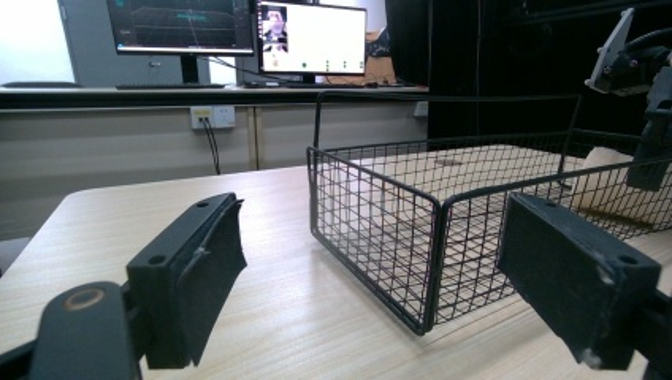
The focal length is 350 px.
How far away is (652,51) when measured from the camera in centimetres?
31.3

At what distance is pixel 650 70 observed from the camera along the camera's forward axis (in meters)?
0.315

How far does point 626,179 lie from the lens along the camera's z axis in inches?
12.39

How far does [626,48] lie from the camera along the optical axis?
32.6cm
